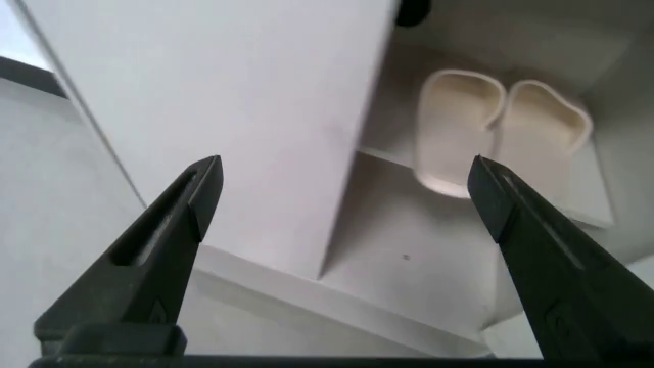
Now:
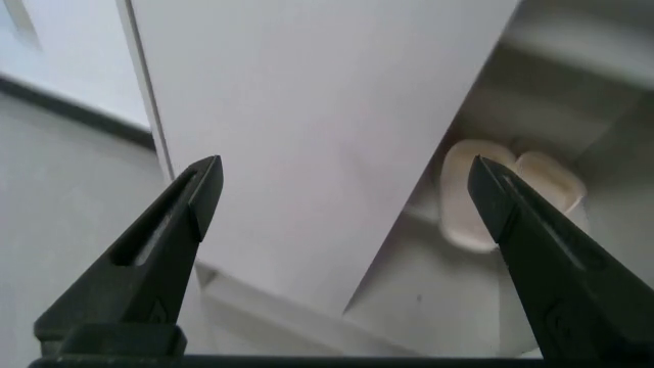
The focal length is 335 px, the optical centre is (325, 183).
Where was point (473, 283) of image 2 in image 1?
[467, 240]
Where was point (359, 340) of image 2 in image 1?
[338, 306]
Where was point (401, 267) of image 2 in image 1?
[386, 226]
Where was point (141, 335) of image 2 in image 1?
on the gripper
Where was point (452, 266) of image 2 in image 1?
[443, 222]
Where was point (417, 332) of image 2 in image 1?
[403, 295]
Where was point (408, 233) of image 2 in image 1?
[394, 189]
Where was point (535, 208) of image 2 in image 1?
on the gripper
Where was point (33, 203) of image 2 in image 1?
out of view
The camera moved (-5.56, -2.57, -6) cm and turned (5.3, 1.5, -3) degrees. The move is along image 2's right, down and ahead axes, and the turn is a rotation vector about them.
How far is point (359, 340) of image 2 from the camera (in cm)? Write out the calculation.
In image 1: (338, 306)
Lens distortion: small
Corrected for the turn = (338, 306) rotated by (-5.3, -1.5, 3) degrees = (322, 343)
Disparity in x = 322 - 359 = -37 px
Pixels from centre = 322 - 325 = -3 px
Depth = (focal length · move right - pixels from centre · move ahead) / disparity = (335 · (-5.56) - (-3) · (-6)) / (-37) = (-1862.6 - 18) / (-37) = -1880.6 / (-37) = 50.8 cm
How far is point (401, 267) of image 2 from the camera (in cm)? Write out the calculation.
In image 1: (386, 226)
Lens distortion: small
Corrected for the turn = (386, 226) rotated by (-5.3, -1.5, 3) degrees = (375, 261)
Disparity in x = 375 - 401 = -26 px
Pixels from centre = 375 - 325 = 50 px
Depth = (focal length · move right - pixels from centre · move ahead) / disparity = (335 · (-5.56) - 50 · (-6)) / (-26) = (-1862.6 - (-300)) / (-26) = -1562.6 / (-26) = 60.1 cm
